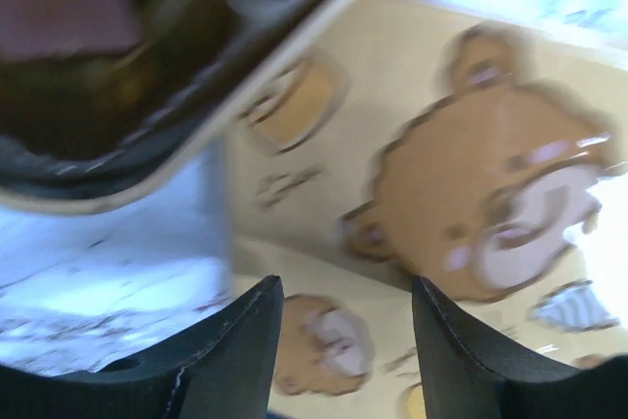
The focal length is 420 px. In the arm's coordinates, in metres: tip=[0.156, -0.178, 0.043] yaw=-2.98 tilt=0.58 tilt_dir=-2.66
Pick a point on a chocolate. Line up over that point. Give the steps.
Chocolate: pixel (39, 26)
Where the gripper would land: (346, 284)
Error right in the image ~ -0.057 m
Error up in the image ~ 0.085 m
Image right, in the arm's axes = (cos(yaw), sin(yaw)) = (cos(-2.98), sin(-2.98)) = (-0.987, -0.161)
Image up, in the arm's axes = (-sin(yaw), cos(yaw)) = (0.161, -0.987)
Move = error right * image right + error up * image up = -0.057 * (-0.987, -0.161) + 0.085 * (0.161, -0.987) = (0.070, -0.075) m
Goal = tip + move = (0.156, -0.178) + (0.070, -0.075) = (0.226, -0.253) m
Distance to move = sqrt(0.070**2 + (-0.075)**2) = 0.103 m
Lined up already (within 0.02 m)? 0.103 >= 0.02, so no
